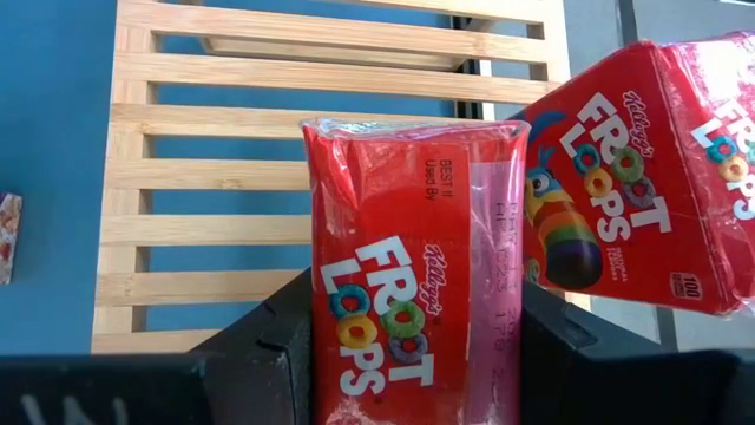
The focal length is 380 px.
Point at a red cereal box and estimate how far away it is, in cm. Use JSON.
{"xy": [641, 189], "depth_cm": 10.7}
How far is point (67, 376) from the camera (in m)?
0.03
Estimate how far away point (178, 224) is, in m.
0.18
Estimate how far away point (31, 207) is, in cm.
31.9
